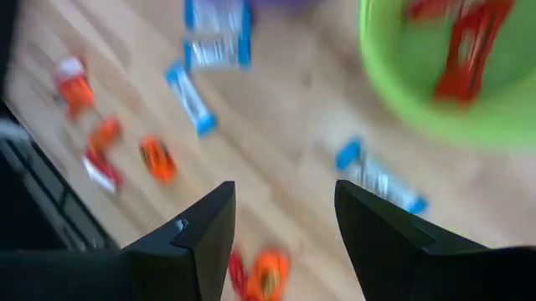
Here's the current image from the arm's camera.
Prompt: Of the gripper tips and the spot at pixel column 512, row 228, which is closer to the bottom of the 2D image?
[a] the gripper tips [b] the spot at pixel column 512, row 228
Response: [b] the spot at pixel column 512, row 228

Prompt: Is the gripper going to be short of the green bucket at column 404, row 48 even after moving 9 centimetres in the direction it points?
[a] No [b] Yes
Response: [b] Yes

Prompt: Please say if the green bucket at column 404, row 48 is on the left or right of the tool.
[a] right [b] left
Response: [a] right

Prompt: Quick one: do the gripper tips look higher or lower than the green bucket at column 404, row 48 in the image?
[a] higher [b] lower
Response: [b] lower

